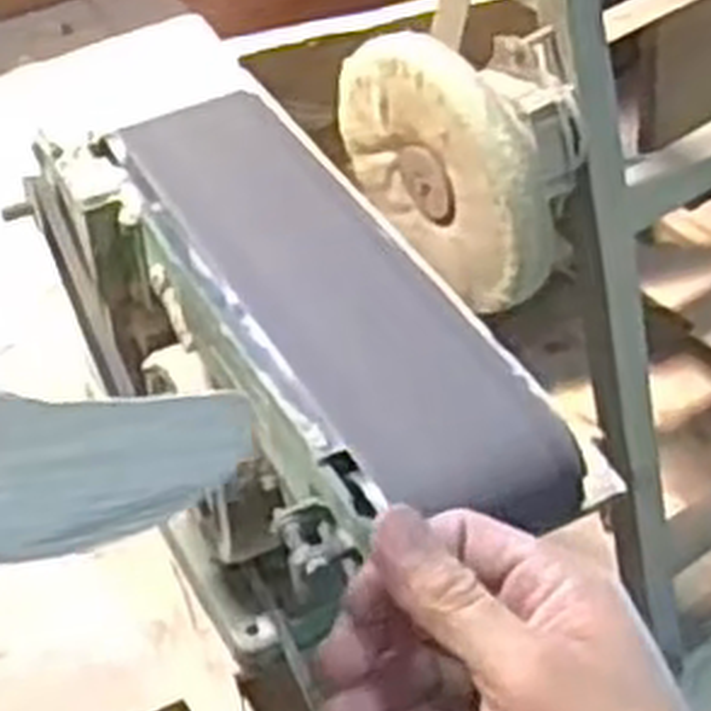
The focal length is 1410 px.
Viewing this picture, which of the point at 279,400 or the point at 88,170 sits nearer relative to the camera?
the point at 279,400

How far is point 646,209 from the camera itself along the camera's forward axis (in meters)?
1.910

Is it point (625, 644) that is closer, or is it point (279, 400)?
point (625, 644)

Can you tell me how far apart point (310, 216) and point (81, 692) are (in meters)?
0.349

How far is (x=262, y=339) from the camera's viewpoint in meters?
0.775

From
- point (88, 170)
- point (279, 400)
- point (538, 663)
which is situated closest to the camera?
point (538, 663)

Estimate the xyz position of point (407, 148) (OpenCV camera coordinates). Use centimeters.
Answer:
(4.6, -18.5, 125.5)

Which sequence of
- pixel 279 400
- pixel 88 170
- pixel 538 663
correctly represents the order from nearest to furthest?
pixel 538 663
pixel 279 400
pixel 88 170

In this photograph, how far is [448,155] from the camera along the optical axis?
1198mm

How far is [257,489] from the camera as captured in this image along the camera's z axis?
853 mm

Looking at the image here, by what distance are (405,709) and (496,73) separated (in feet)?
2.875

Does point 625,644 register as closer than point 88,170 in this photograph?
Yes

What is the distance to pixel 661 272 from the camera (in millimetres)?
2017

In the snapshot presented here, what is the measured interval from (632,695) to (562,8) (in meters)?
0.952

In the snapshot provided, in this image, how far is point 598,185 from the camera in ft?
4.418

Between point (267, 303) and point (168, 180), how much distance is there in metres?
0.132

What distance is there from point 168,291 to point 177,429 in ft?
1.509

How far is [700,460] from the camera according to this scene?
6.564ft

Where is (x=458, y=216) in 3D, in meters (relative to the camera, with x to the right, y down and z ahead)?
(0.090, -0.123, 1.245)

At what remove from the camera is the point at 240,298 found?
807mm

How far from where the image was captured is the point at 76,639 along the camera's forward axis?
0.961 m

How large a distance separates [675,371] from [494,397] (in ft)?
4.447

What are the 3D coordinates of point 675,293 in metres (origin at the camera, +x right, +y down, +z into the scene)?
(0.441, -0.087, 1.984)
